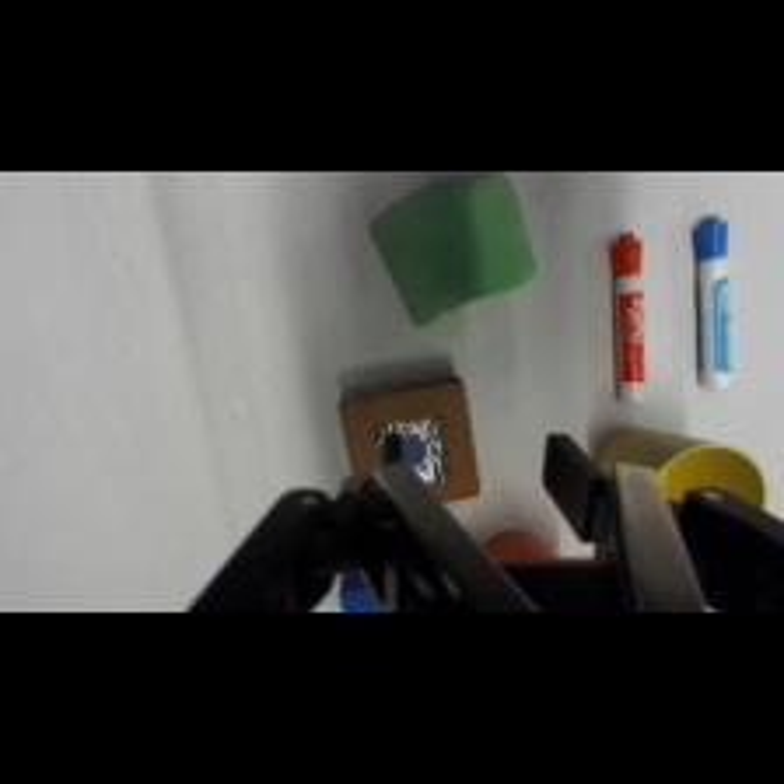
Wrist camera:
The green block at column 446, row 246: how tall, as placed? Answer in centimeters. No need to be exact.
3
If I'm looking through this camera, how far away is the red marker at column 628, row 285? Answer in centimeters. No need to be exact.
32
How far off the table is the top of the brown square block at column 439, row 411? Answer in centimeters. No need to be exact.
4
